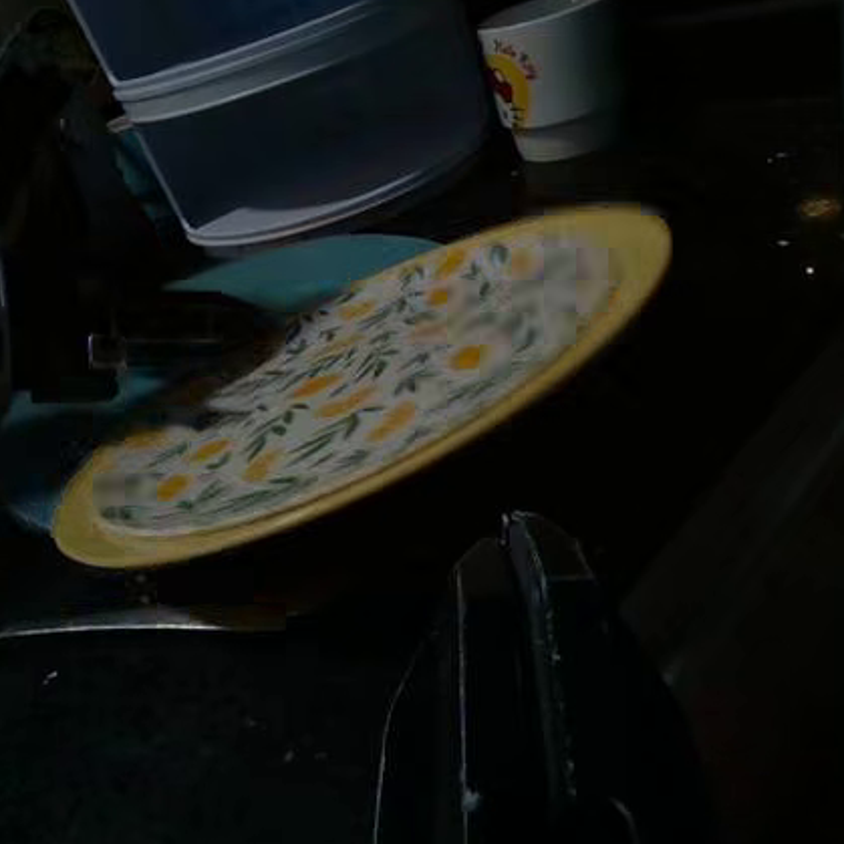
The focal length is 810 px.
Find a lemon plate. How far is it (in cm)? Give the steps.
Position in the image: (377, 383)
Opposite edges: (65, 553), (666, 225)
Size in the image = √((666 − 65)² + (553 − 225)²) = 685 px
Real size ≈ 21.1 cm
Distance from the camera = focal length × real size / size in the image = 810 × 21.1 / 685 = 25.0 cm
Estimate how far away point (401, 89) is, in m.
0.48
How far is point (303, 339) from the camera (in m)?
0.33
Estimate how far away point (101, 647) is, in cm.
23.0
